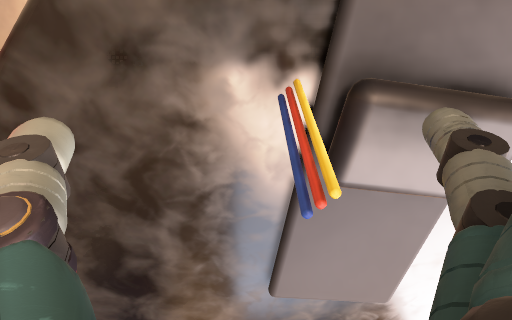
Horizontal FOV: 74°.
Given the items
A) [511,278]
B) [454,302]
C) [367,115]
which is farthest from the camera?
[367,115]

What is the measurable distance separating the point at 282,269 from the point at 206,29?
25.1 cm

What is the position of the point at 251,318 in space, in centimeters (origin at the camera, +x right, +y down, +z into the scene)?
(-0.6, 20.9, 44.4)

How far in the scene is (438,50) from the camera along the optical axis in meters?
0.232

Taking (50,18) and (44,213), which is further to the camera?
(50,18)

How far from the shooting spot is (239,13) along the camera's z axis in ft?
0.759

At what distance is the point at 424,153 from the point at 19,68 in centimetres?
30.3

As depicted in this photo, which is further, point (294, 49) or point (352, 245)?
point (352, 245)

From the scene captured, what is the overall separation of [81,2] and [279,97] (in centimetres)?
14.8

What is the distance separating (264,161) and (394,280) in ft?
0.698

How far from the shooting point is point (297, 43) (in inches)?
9.61

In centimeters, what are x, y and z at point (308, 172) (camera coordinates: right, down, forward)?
(2.6, 0.6, 16.4)

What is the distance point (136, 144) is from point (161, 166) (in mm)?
29

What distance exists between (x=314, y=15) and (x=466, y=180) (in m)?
0.149

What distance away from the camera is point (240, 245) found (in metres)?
0.363

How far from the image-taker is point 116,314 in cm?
42.9

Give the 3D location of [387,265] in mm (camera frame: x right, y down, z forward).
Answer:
(141, 113, 362)

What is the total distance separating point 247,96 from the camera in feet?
0.873

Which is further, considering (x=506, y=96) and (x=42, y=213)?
(x=506, y=96)

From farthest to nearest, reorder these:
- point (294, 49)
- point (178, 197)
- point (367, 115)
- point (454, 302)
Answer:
point (178, 197)
point (294, 49)
point (367, 115)
point (454, 302)

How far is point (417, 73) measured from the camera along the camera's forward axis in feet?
0.790

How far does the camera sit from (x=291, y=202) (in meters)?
0.315

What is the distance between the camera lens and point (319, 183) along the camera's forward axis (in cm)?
15.6
